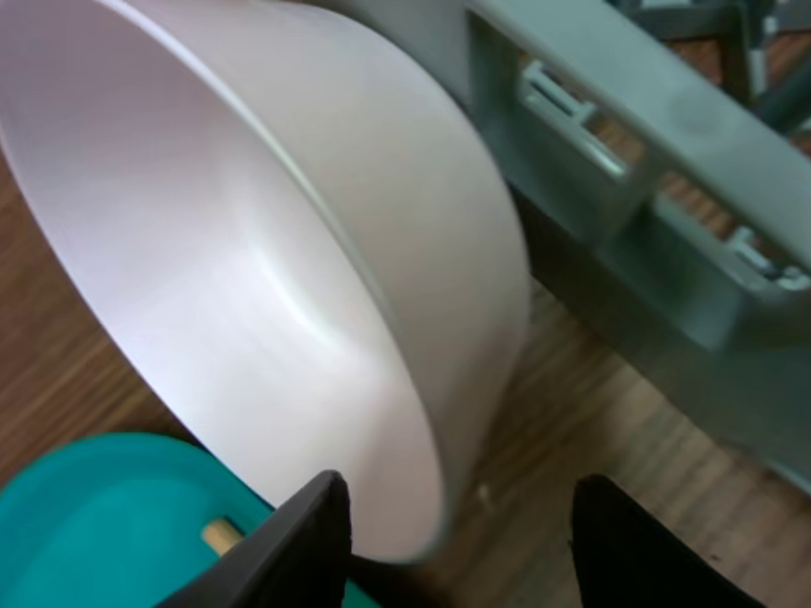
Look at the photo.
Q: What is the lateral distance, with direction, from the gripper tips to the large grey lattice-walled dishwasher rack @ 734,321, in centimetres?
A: 4.8 centimetres right
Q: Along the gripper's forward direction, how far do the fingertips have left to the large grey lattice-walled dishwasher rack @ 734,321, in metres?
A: 0.014 metres
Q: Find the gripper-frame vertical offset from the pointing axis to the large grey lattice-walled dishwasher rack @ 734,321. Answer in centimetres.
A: 2.8 centimetres up
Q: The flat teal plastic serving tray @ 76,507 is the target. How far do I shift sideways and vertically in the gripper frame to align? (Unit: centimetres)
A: 11.4 centimetres left / 5.2 centimetres down
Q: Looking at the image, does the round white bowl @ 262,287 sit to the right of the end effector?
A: no
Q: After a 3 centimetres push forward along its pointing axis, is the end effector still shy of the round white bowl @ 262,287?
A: yes
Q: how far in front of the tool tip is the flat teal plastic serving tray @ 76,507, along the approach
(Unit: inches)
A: 1.9 inches
